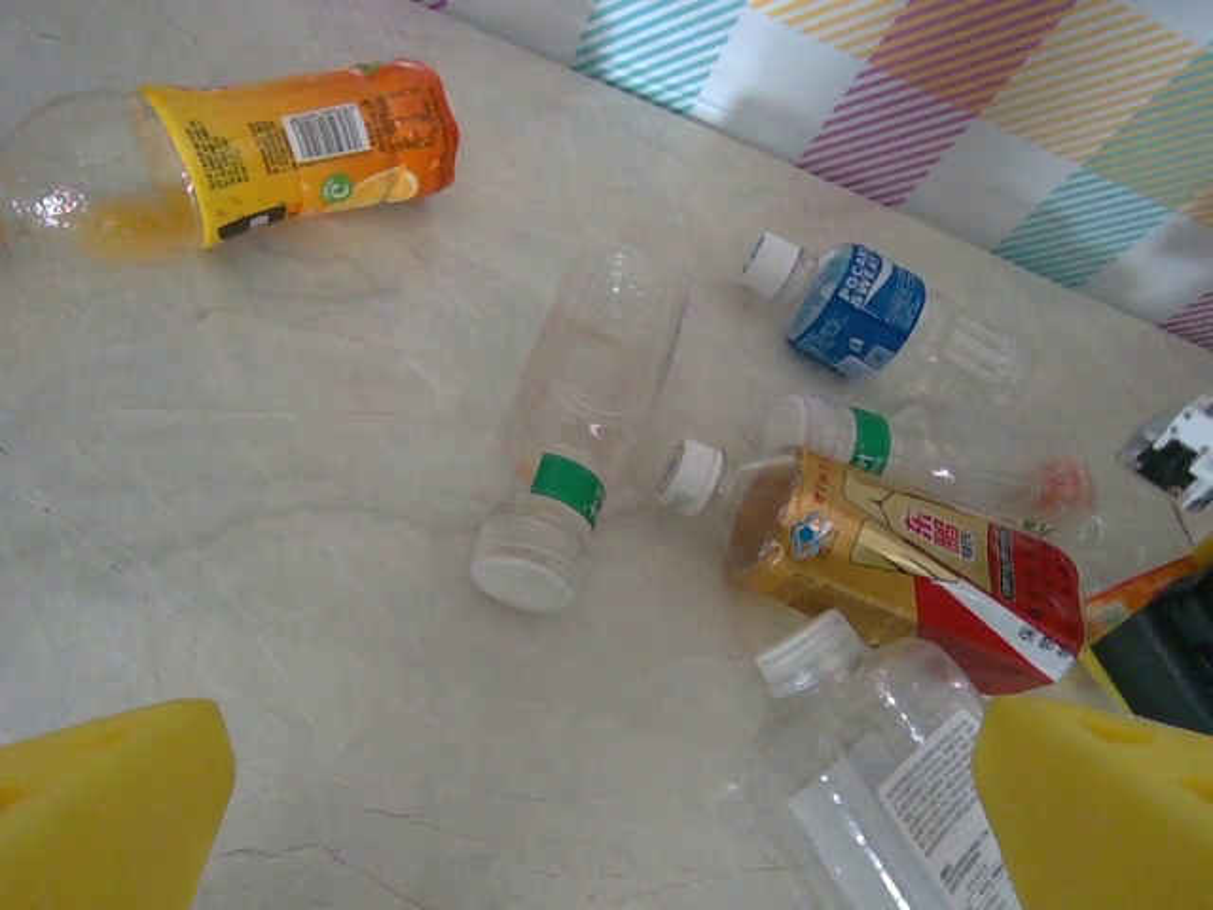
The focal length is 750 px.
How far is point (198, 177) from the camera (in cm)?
28.0
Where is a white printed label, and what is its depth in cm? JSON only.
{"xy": [323, 133], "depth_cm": 30.8}
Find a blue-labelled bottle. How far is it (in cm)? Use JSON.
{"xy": [861, 311], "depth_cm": 38.2}
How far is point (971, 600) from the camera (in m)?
0.293
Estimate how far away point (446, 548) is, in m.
0.296
